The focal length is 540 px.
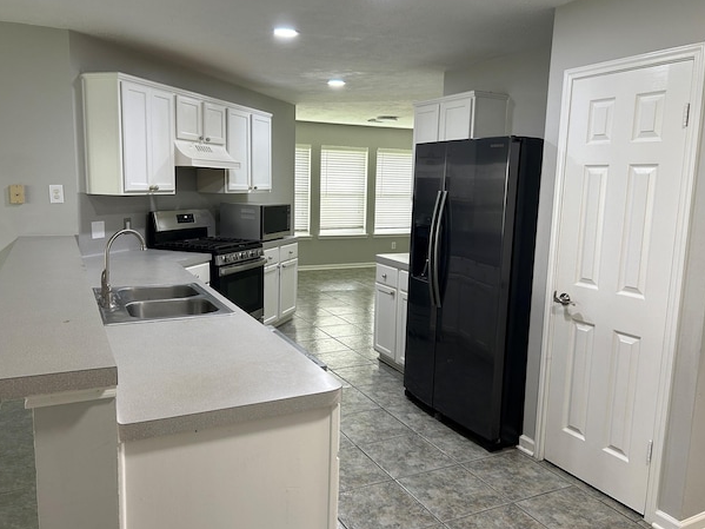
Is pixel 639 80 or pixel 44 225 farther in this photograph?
pixel 44 225

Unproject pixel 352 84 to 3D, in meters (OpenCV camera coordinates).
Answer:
(0.00, -1.73, 5.18)

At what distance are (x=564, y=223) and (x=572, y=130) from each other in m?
0.47

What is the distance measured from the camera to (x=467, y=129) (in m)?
3.98

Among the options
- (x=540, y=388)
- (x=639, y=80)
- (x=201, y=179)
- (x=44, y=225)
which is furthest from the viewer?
(x=201, y=179)

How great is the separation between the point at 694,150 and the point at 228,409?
206 cm

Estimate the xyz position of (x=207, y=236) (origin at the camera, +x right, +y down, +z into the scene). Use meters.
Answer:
(-1.38, -0.27, 5.13)

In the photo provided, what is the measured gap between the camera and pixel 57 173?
354cm

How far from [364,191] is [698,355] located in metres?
7.34

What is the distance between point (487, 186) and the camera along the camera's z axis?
2.96m

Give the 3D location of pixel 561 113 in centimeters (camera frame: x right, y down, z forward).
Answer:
(109, -78, 279)

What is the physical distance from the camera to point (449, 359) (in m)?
3.34

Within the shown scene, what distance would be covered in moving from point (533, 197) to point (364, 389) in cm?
187

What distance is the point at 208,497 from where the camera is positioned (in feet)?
4.64

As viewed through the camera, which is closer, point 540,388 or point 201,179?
point 540,388

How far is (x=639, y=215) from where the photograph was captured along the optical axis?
7.98 feet

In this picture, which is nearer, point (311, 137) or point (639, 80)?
point (639, 80)

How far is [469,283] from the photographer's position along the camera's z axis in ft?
10.3

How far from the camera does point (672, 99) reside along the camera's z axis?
2268mm

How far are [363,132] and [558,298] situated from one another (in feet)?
22.1

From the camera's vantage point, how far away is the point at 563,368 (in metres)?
2.85

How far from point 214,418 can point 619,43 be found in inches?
95.0

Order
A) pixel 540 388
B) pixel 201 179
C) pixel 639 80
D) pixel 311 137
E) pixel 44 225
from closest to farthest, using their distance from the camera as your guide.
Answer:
pixel 639 80, pixel 540 388, pixel 44 225, pixel 201 179, pixel 311 137
